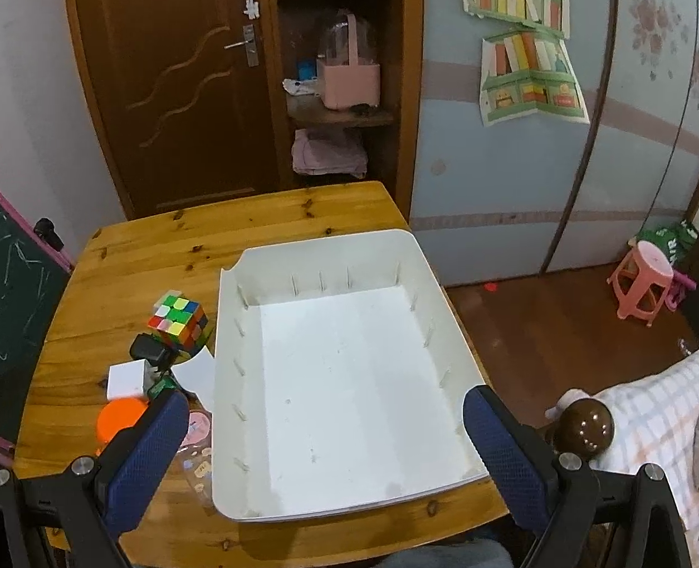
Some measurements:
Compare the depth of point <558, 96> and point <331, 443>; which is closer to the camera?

Point <331, 443>.

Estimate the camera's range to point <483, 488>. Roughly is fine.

0.29 m.

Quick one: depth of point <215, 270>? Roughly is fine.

0.52 m.

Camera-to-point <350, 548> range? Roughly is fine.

0.25 m.

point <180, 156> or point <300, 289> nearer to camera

Point <300, 289>.

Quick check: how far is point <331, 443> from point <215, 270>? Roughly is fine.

0.33 m.

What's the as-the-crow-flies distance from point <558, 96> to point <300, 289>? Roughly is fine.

0.93 m.

